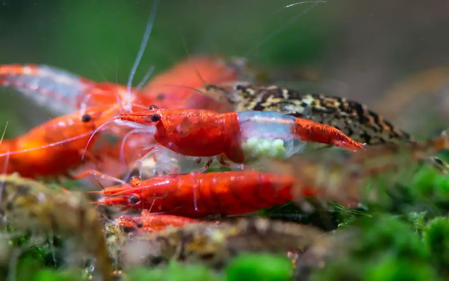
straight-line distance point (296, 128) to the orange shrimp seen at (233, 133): 0.2 inches
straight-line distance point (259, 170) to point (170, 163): 0.4 inches
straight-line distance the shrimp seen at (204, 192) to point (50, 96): 1.3 inches
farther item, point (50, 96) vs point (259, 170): Point (50, 96)
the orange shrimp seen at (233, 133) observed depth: 1.7 inches
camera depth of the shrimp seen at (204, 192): 1.8 inches
